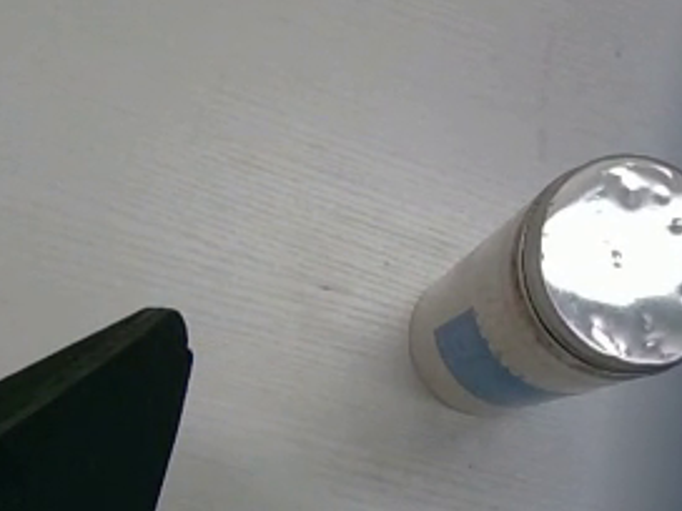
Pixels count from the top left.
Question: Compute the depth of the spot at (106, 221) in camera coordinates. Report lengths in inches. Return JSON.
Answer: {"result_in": 15.0}

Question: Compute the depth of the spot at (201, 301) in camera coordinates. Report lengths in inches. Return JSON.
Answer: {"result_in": 14.9}

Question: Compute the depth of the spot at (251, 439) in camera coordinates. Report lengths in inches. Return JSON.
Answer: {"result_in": 14.6}

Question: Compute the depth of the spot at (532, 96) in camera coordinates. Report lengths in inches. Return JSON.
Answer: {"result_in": 16.4}

